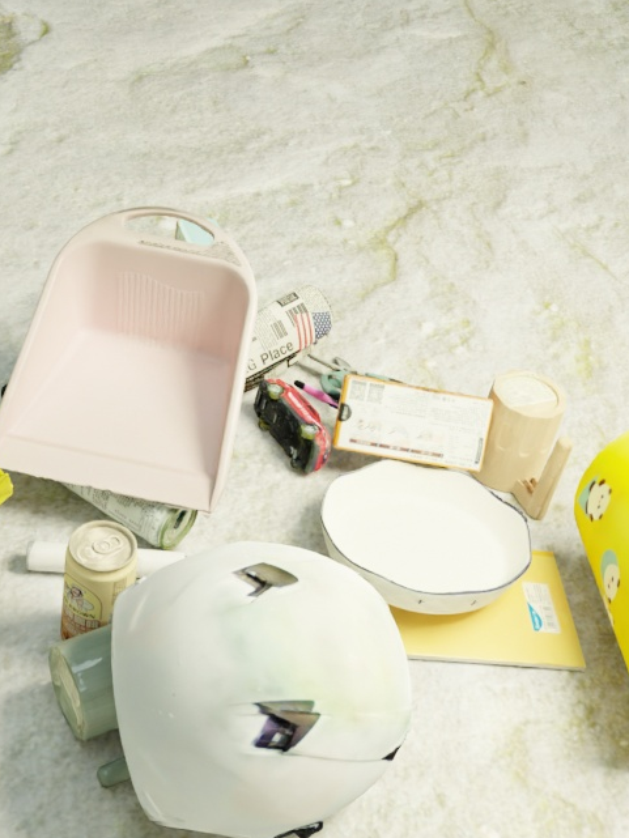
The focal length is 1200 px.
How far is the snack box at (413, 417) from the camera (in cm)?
121.3
